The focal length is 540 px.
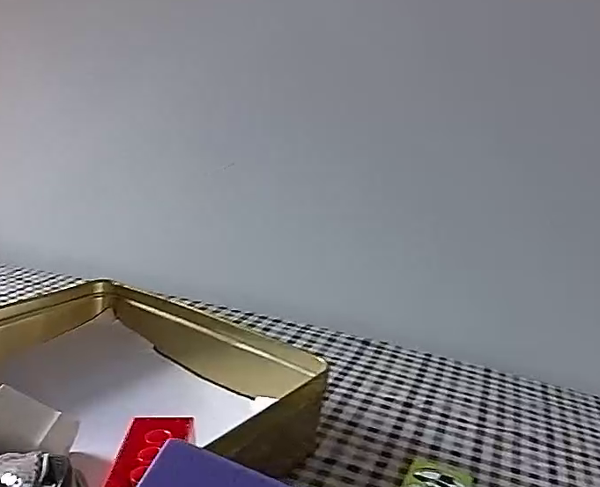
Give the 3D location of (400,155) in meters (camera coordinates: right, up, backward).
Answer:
(0.087, 0.077, -0.458)

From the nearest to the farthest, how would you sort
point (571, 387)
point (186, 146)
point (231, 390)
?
point (231, 390)
point (571, 387)
point (186, 146)

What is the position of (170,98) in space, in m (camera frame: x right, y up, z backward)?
(-0.120, 0.146, -0.510)

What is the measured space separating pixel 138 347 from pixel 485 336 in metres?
0.295

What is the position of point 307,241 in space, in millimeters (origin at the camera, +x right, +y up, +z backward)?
(7, 2, -494)

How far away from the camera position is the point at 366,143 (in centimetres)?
46.5

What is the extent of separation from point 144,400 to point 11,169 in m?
0.417

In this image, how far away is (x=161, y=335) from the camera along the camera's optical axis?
35.8 centimetres

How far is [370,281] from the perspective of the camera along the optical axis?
48.2cm

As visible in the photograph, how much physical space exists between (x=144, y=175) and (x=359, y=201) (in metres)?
0.216

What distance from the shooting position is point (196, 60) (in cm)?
49.6

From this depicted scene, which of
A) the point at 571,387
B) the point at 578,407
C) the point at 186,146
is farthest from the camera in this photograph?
the point at 186,146

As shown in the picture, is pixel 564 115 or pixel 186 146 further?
pixel 186 146

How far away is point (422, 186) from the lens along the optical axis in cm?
45.6

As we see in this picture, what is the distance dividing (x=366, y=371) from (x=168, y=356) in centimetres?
15.4

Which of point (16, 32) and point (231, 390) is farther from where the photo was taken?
point (16, 32)

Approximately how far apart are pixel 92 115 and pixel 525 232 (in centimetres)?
43.6

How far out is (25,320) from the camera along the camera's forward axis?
320mm

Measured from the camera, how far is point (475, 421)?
0.353m

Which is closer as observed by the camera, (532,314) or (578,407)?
(578,407)

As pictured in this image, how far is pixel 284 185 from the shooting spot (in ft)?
1.616

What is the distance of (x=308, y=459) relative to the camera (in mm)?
283

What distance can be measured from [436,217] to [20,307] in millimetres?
334
